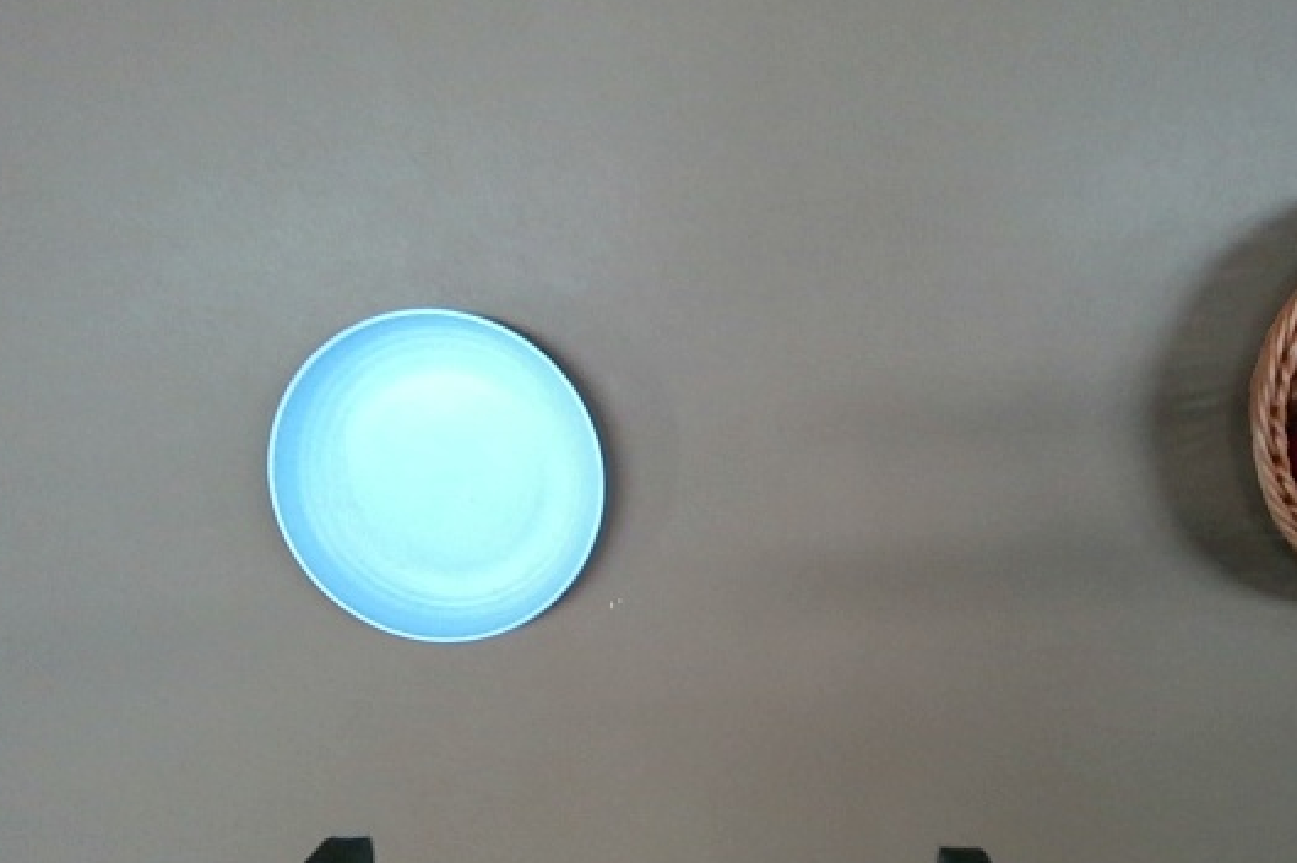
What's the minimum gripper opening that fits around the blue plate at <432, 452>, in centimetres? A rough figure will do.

20 cm

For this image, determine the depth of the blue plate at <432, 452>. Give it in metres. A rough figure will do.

0.57 m

